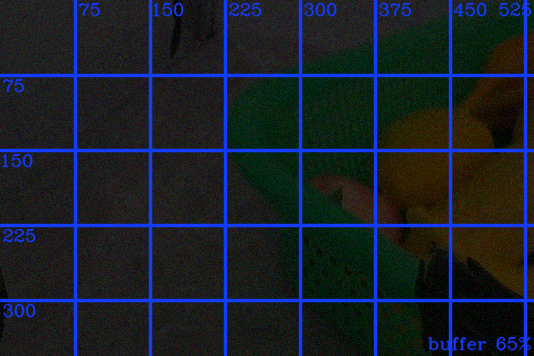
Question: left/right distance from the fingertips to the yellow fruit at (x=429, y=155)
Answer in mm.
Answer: right 126

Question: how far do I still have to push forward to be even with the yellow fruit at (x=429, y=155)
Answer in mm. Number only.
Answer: 145

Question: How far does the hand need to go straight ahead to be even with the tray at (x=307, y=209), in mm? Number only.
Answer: 55

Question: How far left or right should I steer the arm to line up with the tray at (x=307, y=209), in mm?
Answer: right 34

